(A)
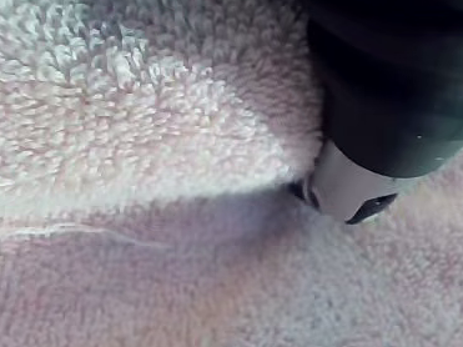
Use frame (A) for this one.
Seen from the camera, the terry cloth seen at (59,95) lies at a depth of 2.5 inches.
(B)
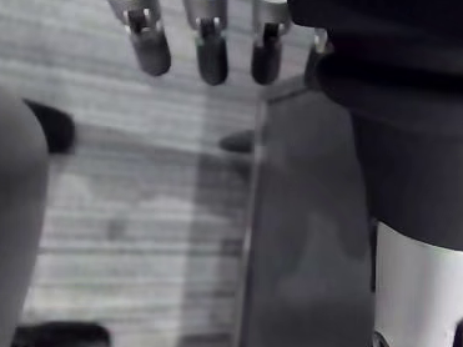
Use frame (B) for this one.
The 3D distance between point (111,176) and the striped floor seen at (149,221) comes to 3.7 inches.
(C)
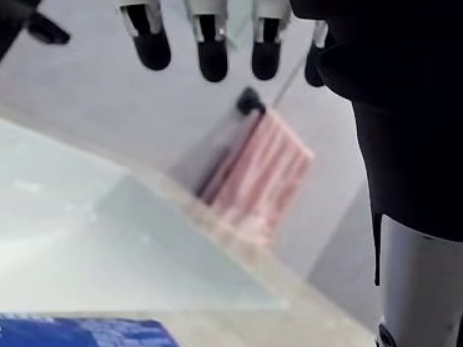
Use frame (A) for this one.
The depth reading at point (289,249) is 3.6 inches.
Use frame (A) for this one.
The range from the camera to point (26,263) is 3.5 inches.
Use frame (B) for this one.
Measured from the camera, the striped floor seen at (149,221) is 24.7 inches away.
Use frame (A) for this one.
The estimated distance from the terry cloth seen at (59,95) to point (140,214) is 1.4 inches.
